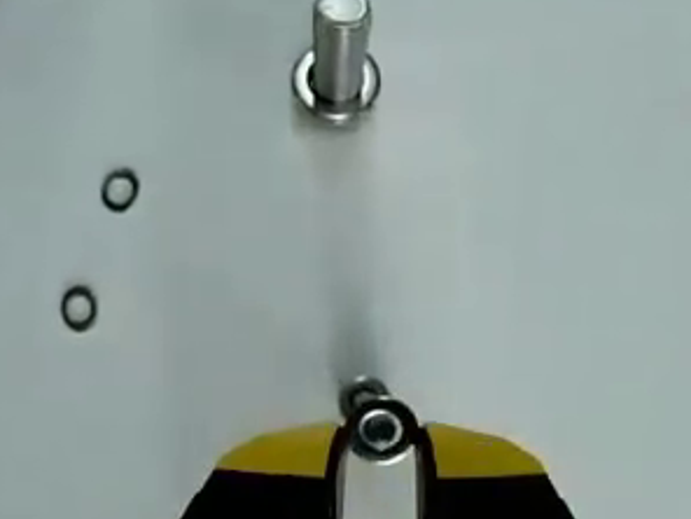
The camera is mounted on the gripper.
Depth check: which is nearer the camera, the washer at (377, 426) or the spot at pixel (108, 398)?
washer at (377, 426)
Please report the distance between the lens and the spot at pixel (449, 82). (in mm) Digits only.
208
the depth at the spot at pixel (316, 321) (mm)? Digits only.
190
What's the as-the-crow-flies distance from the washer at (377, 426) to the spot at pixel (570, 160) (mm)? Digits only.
150
